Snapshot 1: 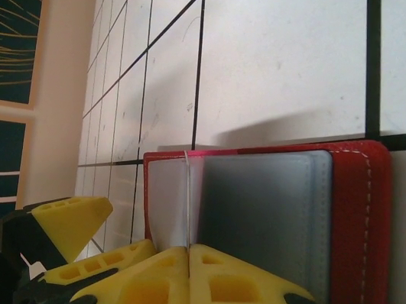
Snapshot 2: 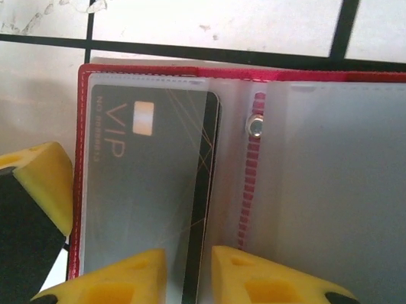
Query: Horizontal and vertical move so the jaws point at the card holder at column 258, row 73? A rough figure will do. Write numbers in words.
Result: right two centimetres, up five centimetres
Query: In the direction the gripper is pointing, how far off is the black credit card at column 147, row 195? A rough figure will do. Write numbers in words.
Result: two centimetres
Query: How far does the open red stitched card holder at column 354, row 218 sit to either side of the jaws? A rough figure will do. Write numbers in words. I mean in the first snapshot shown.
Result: right four centimetres
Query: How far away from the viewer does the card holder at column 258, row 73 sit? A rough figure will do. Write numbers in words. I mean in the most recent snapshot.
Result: eight centimetres
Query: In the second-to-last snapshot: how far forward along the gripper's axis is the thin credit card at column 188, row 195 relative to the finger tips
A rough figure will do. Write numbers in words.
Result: five centimetres
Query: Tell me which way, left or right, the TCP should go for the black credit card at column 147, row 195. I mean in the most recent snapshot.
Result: left
